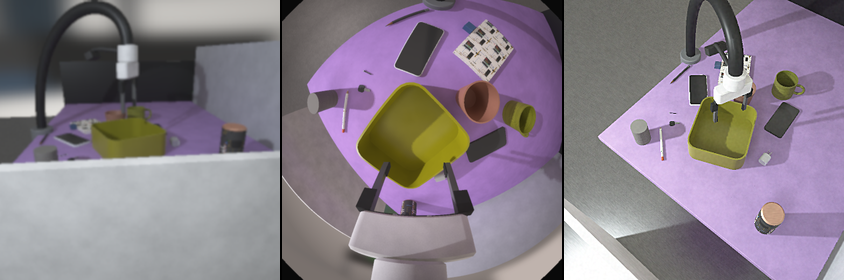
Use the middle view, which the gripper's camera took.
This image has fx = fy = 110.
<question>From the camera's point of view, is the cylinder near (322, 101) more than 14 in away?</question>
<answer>No</answer>
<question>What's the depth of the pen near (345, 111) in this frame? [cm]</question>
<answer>Somewhere near 27.8 cm.</answer>
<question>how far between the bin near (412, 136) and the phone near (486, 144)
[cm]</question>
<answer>Roughly 23.4 cm in a straight line.</answer>
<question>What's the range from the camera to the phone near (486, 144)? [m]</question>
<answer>Roughly 0.323 m.</answer>
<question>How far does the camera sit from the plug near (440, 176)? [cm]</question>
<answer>That's 35.2 cm.</answer>
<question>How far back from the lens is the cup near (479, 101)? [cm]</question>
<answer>I'd say 25.5 cm.</answer>
